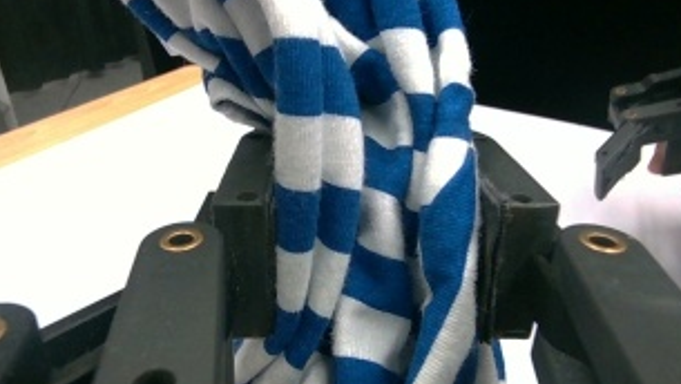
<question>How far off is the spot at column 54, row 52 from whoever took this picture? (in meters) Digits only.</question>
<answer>1.977</answer>
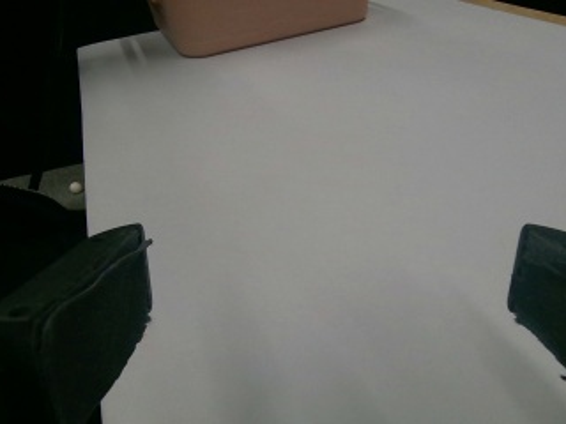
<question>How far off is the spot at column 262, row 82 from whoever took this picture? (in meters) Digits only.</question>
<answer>0.348</answer>
